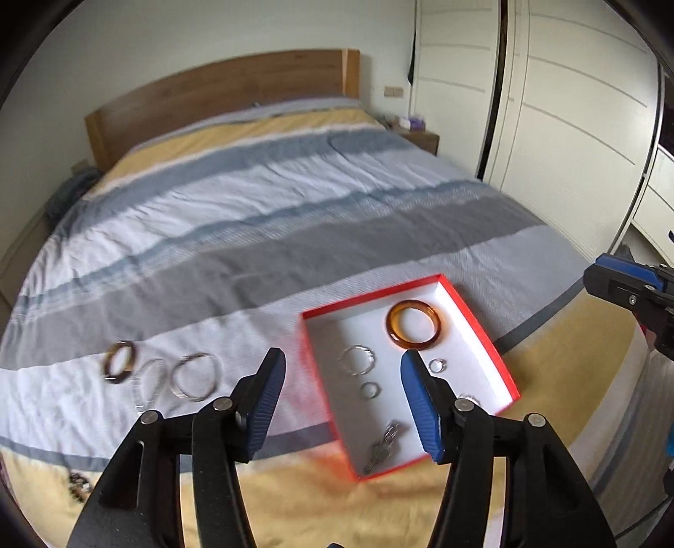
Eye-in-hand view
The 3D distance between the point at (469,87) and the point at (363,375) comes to 172.0 centimetres.
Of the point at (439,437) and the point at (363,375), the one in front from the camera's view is the point at (439,437).
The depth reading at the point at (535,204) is 104.8 centimetres.
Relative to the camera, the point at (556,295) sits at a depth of 36.6 centimetres.
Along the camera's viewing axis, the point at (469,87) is 109.3 centimetres out.
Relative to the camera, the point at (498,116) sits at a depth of 103.1 centimetres.
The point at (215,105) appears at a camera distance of 113.0 centimetres.
